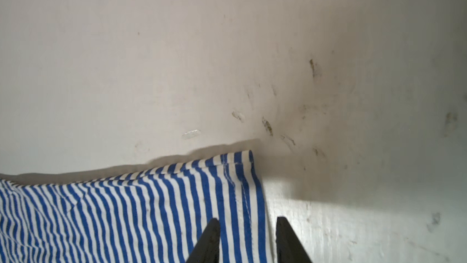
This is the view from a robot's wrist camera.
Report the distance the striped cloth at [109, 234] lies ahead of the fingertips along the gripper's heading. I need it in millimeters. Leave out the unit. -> 36
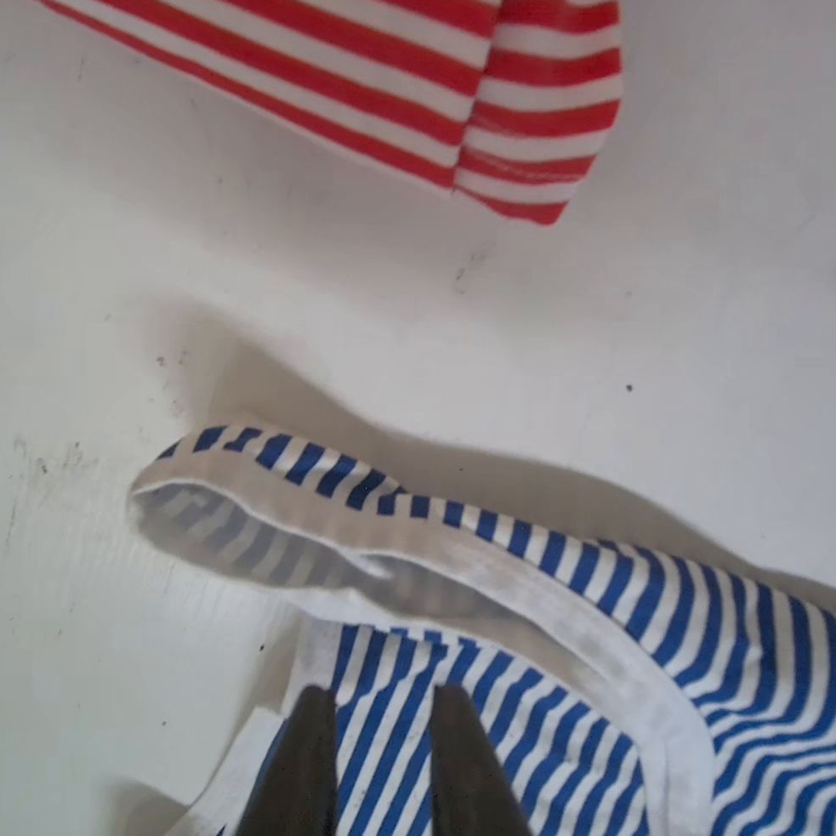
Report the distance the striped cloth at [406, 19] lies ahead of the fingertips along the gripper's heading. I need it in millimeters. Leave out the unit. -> 66
